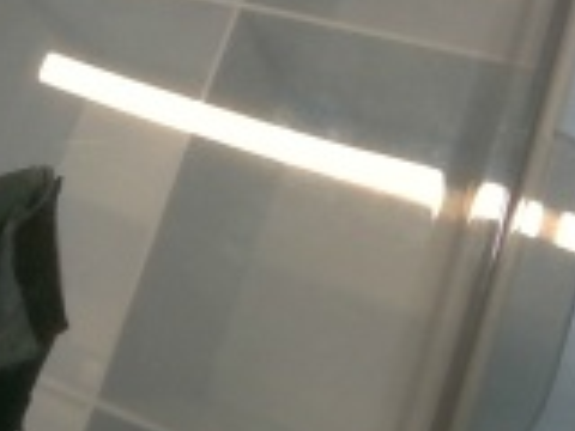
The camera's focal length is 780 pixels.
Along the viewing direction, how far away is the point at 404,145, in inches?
7.0in
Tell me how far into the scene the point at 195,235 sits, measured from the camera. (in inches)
6.4in
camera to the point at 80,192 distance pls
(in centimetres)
20.8cm
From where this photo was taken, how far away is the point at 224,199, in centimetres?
16.8cm
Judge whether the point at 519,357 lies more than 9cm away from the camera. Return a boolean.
true
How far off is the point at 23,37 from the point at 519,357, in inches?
5.4in
